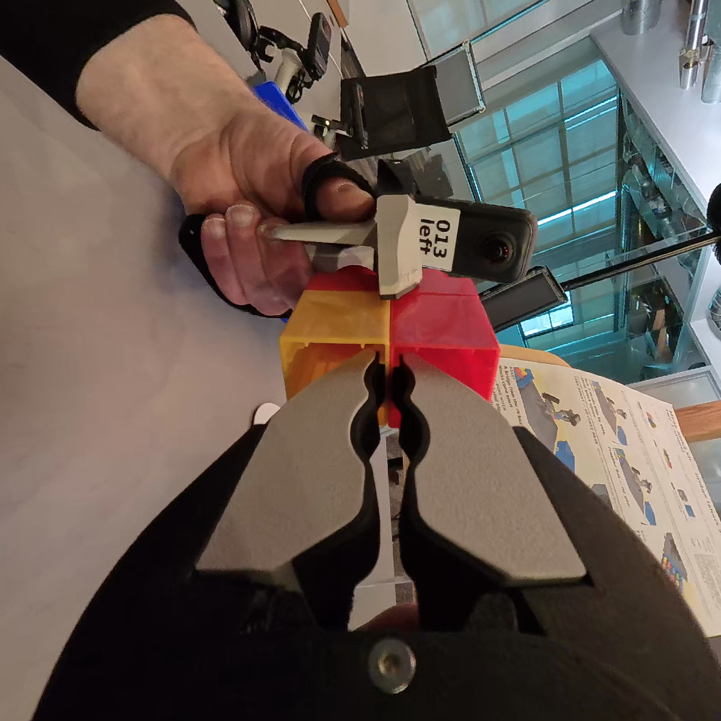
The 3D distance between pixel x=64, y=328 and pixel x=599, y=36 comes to 5806 mm.
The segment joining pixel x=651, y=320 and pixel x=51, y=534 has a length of 5810 mm.
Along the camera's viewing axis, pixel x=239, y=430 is 405 mm out.
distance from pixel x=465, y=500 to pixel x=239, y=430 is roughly 361 mm
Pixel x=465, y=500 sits 74 mm from the camera.
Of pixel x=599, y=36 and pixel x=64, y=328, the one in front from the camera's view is pixel x=64, y=328.
